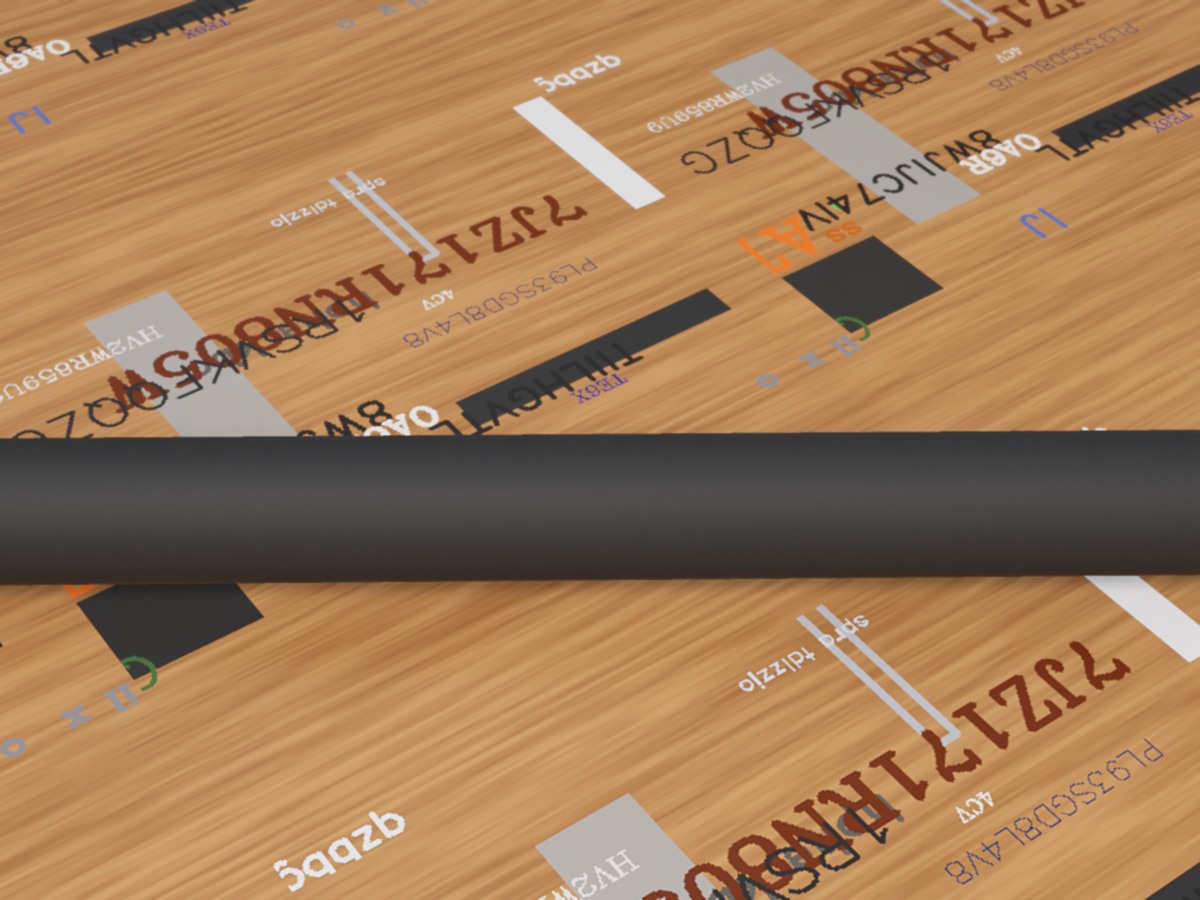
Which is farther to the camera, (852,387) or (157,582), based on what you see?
(852,387)

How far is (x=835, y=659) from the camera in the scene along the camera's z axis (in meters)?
0.368

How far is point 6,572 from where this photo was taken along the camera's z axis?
36.6 centimetres

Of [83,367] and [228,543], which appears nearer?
[228,543]

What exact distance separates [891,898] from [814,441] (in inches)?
3.10

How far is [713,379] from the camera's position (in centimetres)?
42.1

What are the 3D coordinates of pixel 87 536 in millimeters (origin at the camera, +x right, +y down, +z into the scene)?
(-84, 14, 362)

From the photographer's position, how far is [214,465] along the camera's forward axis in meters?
0.364

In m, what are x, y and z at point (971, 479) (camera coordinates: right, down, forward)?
(0.061, 0.005, 0.366)

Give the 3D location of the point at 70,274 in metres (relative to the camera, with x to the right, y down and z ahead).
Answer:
(-0.106, -0.035, 0.443)

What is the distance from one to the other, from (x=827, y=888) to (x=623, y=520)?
69 mm

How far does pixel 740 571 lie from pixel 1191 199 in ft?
0.512

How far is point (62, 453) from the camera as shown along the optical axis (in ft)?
1.202

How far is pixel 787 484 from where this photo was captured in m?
0.365

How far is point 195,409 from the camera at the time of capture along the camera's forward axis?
41.3 centimetres

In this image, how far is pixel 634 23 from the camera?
1.685ft

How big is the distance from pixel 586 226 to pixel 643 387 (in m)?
0.052

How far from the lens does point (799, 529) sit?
364 mm

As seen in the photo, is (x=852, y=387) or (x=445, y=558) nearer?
(x=445, y=558)

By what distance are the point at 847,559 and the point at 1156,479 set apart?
0.053 m
